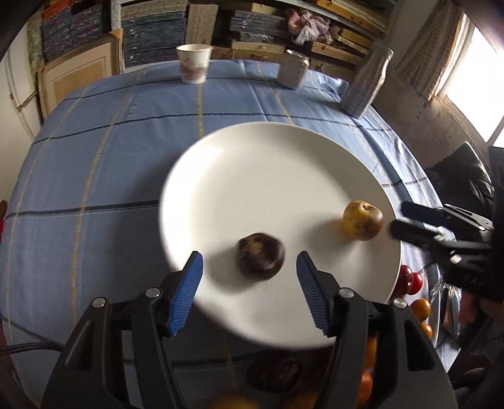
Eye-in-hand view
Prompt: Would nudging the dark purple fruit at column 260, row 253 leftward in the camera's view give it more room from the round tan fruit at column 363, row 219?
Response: Yes.

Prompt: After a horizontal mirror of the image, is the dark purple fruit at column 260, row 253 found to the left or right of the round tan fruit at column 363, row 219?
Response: Right.

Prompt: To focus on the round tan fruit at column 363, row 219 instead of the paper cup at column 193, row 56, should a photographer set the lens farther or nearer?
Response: Nearer.

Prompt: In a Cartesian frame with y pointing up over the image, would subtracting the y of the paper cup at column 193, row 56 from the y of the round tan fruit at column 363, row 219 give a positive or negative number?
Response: Negative.

